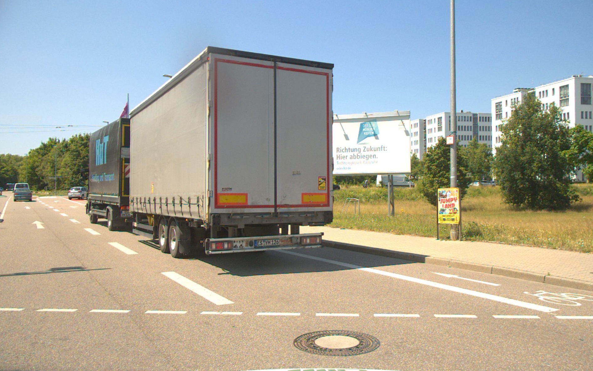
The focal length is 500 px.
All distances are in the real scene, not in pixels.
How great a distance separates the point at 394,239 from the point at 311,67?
584cm

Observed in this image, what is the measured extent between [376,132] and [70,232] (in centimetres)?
2203

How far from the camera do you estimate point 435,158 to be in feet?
200

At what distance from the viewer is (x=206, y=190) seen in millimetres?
8555

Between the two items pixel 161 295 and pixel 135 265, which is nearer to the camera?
pixel 161 295

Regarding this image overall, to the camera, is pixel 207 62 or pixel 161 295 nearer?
pixel 161 295

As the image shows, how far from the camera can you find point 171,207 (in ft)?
35.2

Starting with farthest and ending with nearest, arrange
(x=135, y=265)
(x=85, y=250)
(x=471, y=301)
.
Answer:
(x=85, y=250), (x=135, y=265), (x=471, y=301)

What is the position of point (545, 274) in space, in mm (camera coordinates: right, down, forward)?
(3977, 1356, 7990)

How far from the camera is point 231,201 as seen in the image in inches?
328

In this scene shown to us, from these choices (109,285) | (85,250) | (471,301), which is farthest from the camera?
(85,250)

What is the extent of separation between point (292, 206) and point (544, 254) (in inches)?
200

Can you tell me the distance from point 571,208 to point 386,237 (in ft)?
176

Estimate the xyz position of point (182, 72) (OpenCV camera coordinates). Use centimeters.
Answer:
(-229, -216, 1010)

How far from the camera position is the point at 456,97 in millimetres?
12574

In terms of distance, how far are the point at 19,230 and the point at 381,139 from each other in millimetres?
22925

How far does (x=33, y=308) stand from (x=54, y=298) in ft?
1.49

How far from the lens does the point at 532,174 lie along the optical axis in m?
59.3

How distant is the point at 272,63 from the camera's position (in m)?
8.83

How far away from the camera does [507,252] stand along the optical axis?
10.2 m

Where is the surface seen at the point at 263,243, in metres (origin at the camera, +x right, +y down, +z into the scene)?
(-0.60, 0.98, 8.95)

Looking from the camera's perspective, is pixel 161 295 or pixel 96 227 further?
pixel 96 227

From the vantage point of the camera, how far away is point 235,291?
24.5ft
